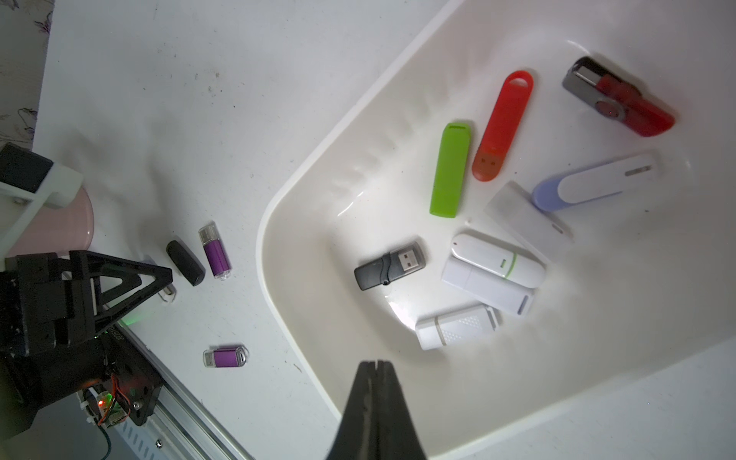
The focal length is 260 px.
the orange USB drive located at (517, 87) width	17 mm
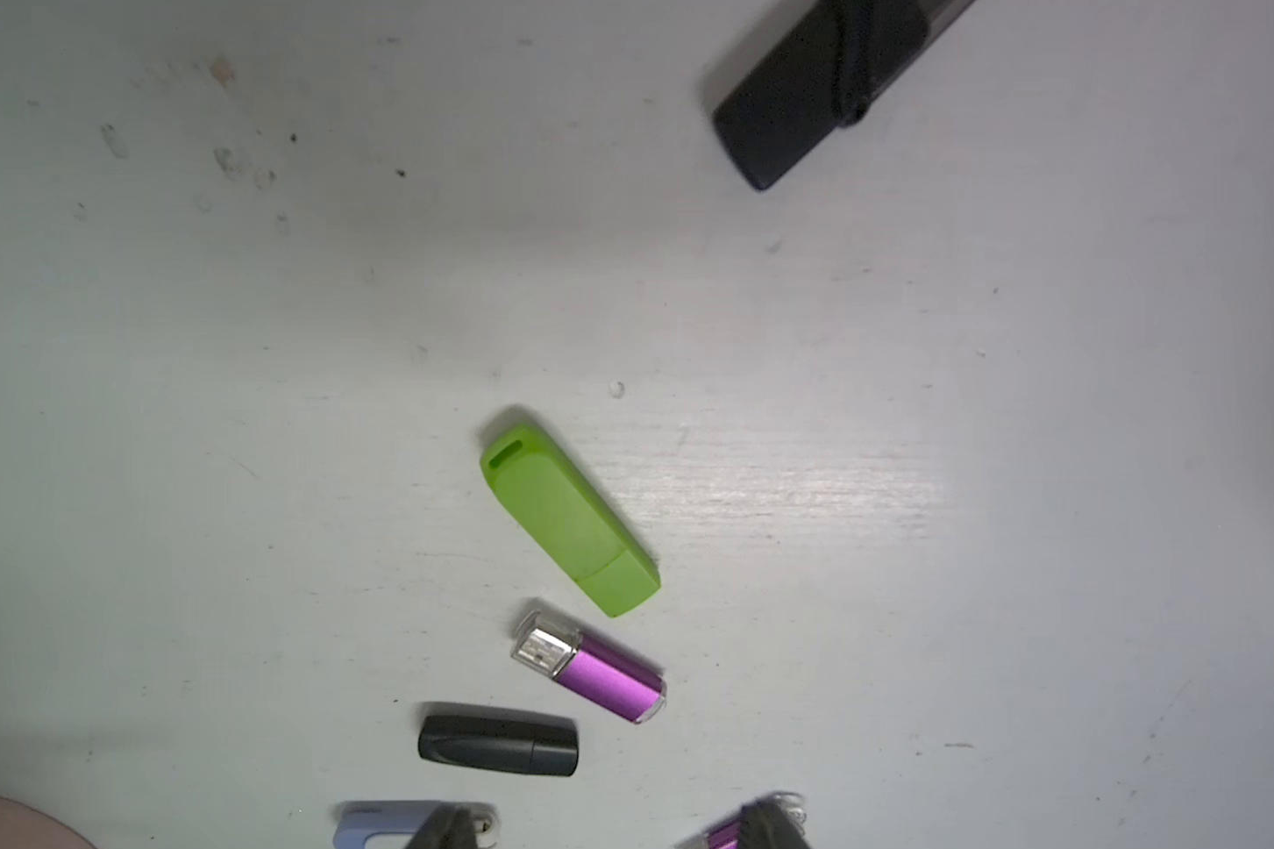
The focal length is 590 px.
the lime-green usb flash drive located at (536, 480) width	20 mm
